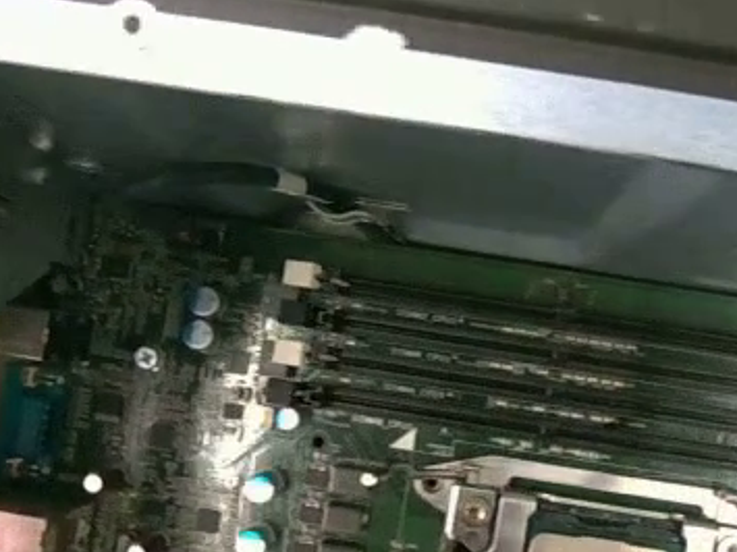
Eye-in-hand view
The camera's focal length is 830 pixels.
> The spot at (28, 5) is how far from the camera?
8.3 centimetres
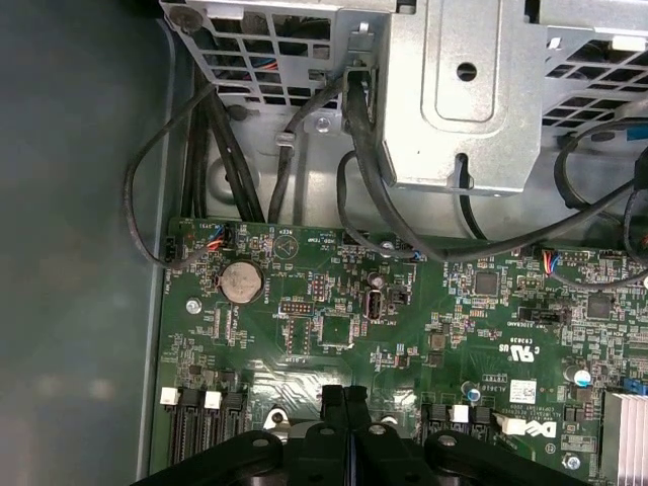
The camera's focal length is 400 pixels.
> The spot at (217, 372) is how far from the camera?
20.1 centimetres
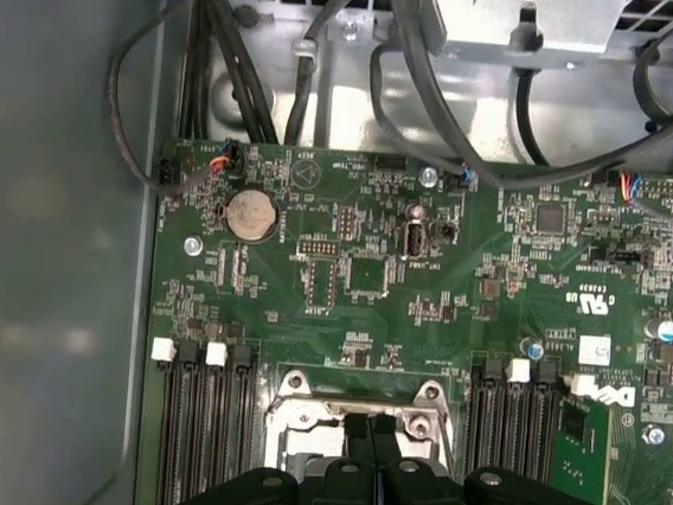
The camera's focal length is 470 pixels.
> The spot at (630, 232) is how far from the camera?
19.2 centimetres
